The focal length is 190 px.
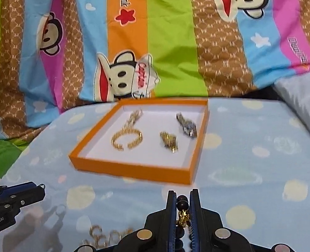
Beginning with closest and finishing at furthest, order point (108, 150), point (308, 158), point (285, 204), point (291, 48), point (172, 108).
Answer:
point (285, 204), point (308, 158), point (108, 150), point (172, 108), point (291, 48)

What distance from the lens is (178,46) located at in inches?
21.38

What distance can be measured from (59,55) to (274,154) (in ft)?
2.621

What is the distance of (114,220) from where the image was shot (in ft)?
0.725

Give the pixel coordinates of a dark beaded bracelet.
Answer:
(183, 238)

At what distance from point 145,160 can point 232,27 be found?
49.9cm

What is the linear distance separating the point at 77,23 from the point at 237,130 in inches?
26.05

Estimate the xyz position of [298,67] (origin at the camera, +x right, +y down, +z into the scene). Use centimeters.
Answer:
(41.4, -19.2, 43.7)

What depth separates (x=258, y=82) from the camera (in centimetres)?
45.2

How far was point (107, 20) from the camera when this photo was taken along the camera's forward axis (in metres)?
0.570

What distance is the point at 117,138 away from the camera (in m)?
0.380

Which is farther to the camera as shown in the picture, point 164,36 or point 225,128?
point 164,36

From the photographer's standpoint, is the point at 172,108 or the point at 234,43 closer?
the point at 172,108

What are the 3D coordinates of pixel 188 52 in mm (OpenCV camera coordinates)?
(95, -221, 544)

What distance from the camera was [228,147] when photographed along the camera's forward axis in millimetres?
295

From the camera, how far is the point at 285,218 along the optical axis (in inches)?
6.55

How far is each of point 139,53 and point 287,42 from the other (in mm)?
490

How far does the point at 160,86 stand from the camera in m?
0.574

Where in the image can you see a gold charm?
(183,219)
